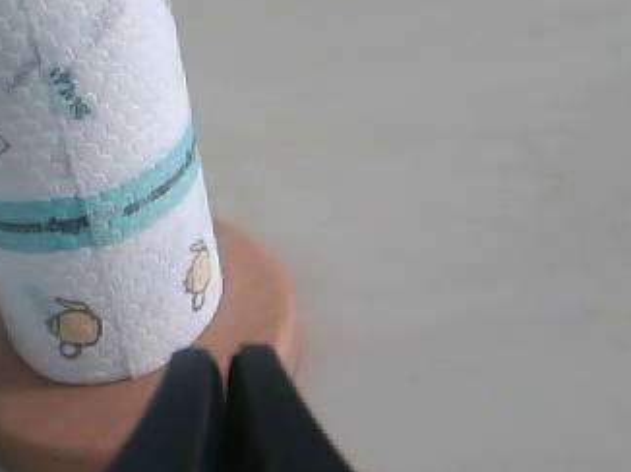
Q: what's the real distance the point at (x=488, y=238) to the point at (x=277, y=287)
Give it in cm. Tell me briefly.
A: Just about 10.0 centimetres.
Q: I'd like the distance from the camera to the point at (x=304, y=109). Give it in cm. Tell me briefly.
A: 49.9 centimetres or so.
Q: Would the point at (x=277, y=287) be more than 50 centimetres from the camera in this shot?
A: nope
